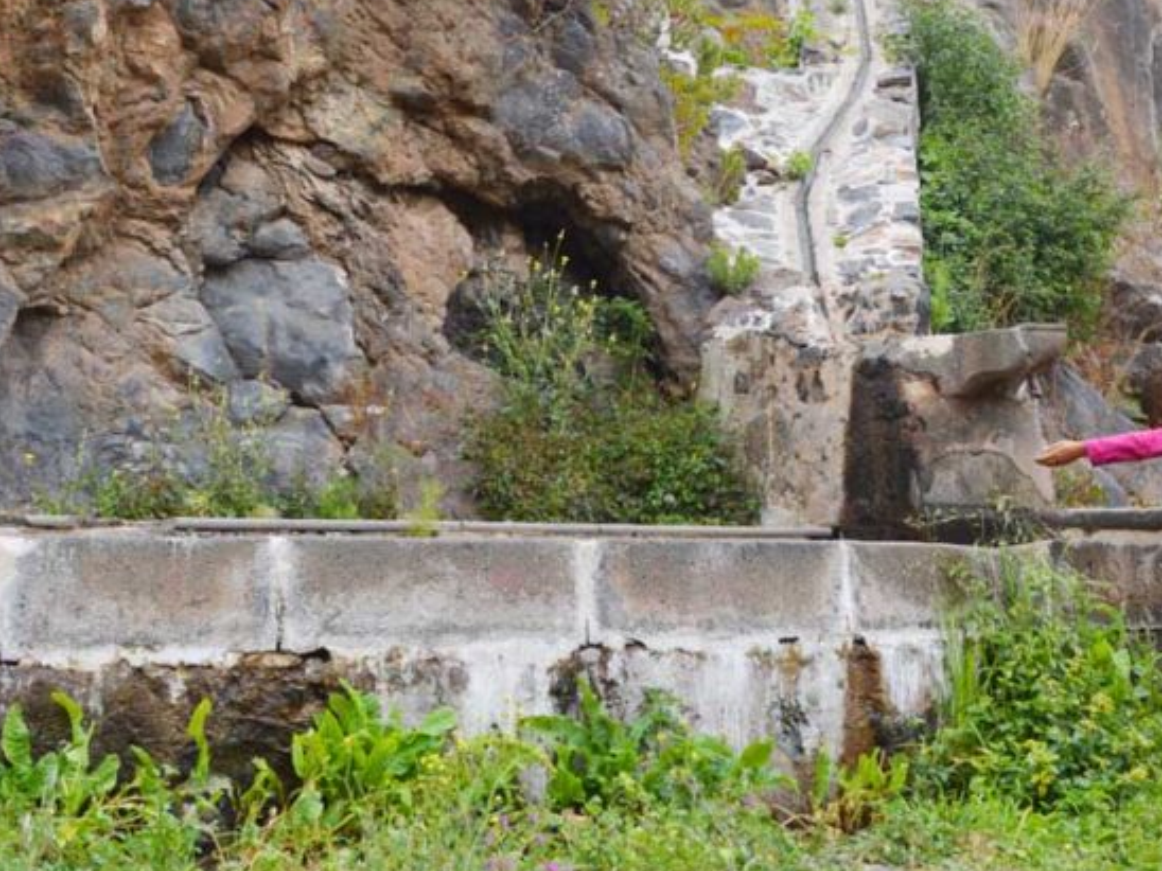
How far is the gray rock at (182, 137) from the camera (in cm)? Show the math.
Endpoints: (186, 100), (186, 182)
Real size ≈ 38.2 cm
Size in the image = 182 - 100 = 82 px
Focal length ≈ 1720 px
Depth = focal length · real size / size in the image = 1720 · 38.2 / 82 = 801.3 cm
